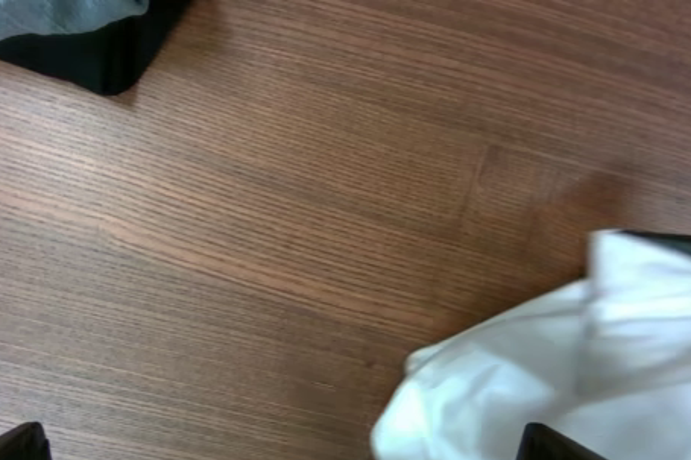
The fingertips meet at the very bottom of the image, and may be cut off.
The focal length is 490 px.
What lateral correction lines the TCP up with the white cloth at <596, 339>?
Just about 15.1 centimetres right.
How far away from the viewer does the white cloth at <596, 339> sit?
23.8 centimetres, roughly.
